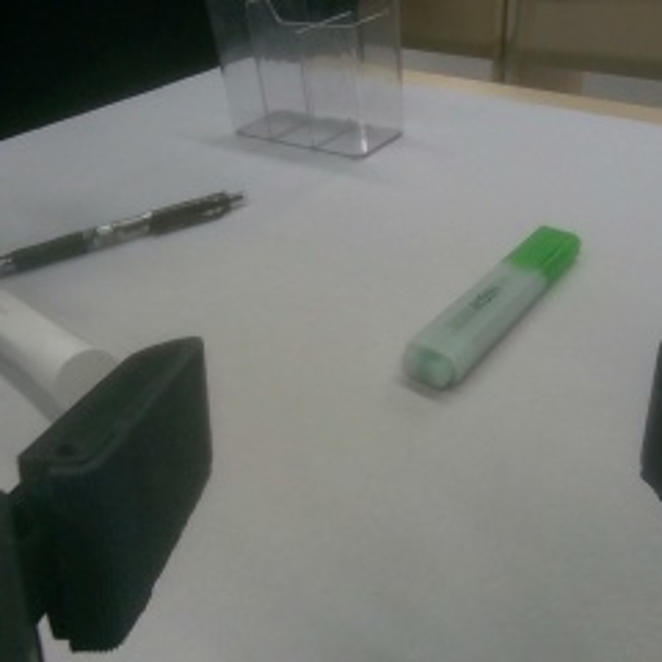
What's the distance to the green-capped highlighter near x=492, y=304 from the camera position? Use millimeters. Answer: 250 mm
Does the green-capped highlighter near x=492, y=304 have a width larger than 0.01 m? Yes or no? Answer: yes
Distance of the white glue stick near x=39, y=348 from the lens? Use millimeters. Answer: 234 mm
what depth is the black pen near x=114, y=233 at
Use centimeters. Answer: 34.5 cm
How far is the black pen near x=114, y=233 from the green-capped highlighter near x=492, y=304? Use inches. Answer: 8.8 in
